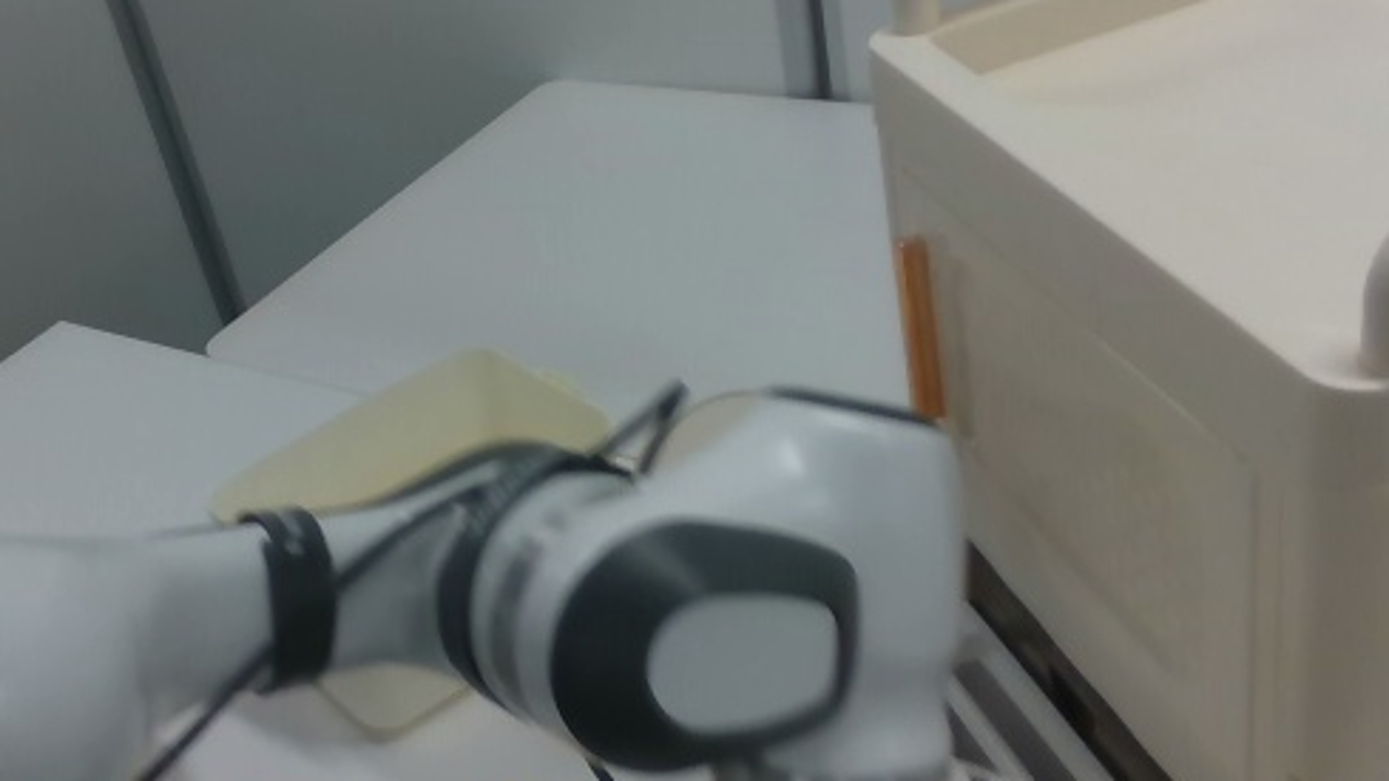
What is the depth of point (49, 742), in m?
0.461
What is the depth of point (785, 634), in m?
0.559
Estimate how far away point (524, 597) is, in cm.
57.2
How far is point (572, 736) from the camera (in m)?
0.563
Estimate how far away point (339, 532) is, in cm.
62.9
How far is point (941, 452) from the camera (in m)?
0.605
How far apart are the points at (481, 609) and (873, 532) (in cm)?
13.7
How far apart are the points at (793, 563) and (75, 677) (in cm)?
23.5
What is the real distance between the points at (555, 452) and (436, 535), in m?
0.060
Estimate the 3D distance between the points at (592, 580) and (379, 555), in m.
0.113
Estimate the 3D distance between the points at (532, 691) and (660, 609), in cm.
5.6
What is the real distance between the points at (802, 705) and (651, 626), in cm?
6.4
